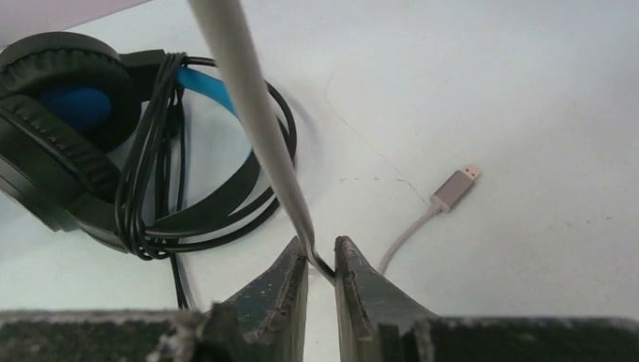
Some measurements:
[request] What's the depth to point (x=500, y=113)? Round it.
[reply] Around 14 inches.
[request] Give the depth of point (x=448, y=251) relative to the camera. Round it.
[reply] Around 11 inches.
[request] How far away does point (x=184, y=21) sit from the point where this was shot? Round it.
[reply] Around 18 inches.
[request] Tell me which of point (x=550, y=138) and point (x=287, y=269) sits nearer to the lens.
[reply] Point (x=287, y=269).
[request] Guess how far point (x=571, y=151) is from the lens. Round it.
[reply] Around 13 inches.
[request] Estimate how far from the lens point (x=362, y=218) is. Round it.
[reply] Around 12 inches.
